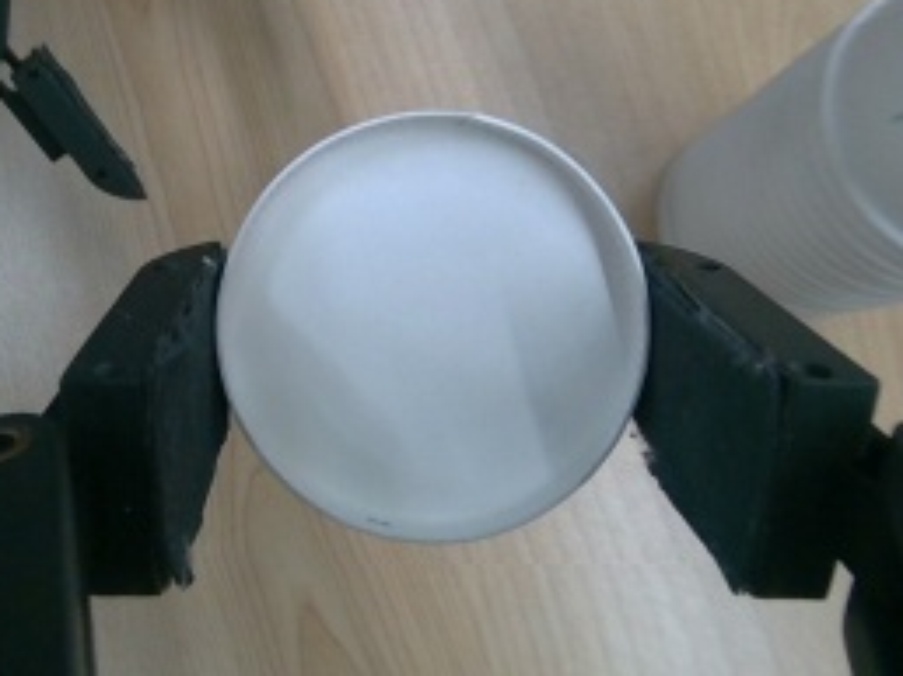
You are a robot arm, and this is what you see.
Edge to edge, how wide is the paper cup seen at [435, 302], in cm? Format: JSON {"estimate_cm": 5.1}
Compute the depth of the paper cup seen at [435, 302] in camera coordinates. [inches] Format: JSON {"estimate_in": 3.6}
